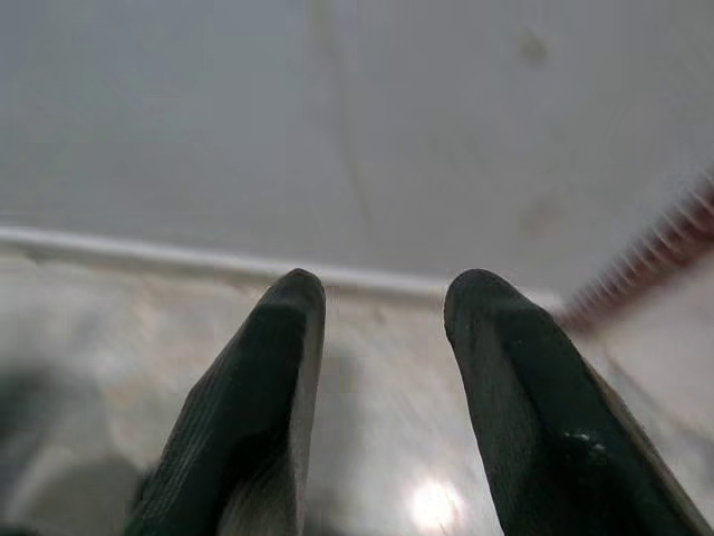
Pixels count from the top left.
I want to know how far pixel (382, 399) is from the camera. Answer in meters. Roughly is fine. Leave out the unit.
0.64

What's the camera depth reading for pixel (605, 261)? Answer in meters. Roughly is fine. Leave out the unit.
0.47

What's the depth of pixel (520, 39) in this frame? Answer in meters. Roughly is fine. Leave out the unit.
0.26

